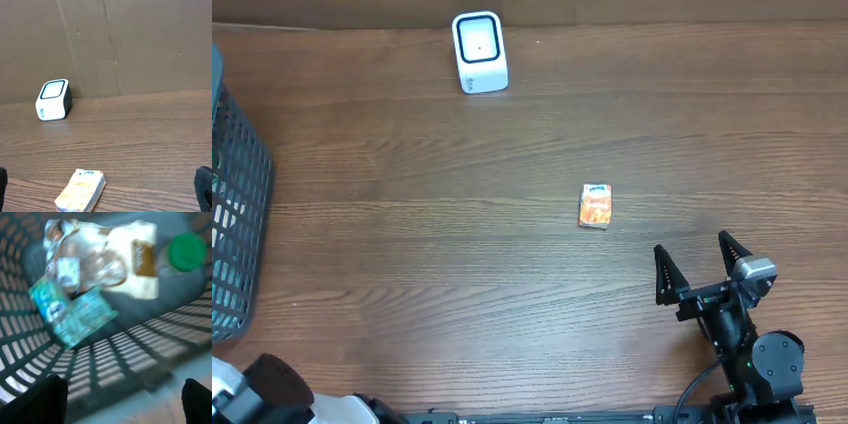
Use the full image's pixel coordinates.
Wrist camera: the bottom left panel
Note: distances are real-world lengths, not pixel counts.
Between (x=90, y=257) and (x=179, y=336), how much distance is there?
8.94 inches

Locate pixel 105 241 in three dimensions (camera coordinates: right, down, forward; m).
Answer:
(0.000, -0.147, 0.368)

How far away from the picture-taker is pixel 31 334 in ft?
1.028

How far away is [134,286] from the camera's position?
387mm

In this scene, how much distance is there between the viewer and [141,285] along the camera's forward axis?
1.273 feet

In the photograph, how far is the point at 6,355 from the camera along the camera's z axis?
22.6 centimetres

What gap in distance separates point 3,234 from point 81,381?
0.837ft

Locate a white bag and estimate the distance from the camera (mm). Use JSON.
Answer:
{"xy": [111, 255], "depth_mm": 367}

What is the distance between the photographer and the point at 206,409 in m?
0.066

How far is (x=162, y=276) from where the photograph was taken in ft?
1.299

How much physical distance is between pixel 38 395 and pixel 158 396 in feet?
0.349

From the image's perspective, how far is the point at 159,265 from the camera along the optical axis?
1.247ft

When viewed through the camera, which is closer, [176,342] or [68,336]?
[176,342]

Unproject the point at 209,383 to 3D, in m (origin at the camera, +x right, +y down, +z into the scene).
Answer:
(0.252, 0.159, 0.442)

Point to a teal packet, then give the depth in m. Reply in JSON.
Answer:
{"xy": [74, 313], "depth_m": 0.376}

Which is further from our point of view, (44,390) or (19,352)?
(19,352)

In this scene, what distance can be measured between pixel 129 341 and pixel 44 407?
0.231 m

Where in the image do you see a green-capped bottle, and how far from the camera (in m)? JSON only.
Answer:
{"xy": [186, 250], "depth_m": 0.323}

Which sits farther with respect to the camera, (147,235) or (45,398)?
(147,235)

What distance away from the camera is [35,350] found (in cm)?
29.9
